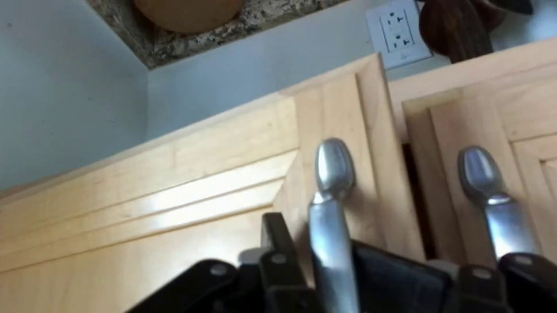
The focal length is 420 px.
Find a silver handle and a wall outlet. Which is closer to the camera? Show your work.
Silver handle: pixel (331, 242), depth: about 14.7 cm
Wall outlet: pixel (397, 31), depth: about 60.5 cm
Depths: 14.7 < 60.5
Closer to the camera: silver handle
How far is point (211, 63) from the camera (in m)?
0.729
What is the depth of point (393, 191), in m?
0.166
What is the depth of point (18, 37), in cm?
49.5
